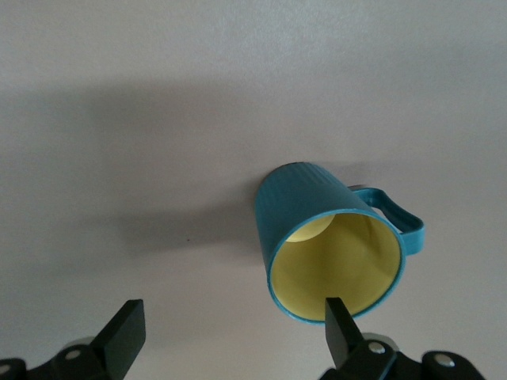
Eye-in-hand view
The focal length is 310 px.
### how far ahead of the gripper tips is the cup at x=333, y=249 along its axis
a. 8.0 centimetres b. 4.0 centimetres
a.

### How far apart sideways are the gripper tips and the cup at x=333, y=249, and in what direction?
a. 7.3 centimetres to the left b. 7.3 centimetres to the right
b.

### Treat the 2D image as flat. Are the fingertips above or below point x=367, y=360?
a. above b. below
a.

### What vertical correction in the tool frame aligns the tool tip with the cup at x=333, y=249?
0.4 centimetres up

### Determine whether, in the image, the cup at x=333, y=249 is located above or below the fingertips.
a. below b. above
b.

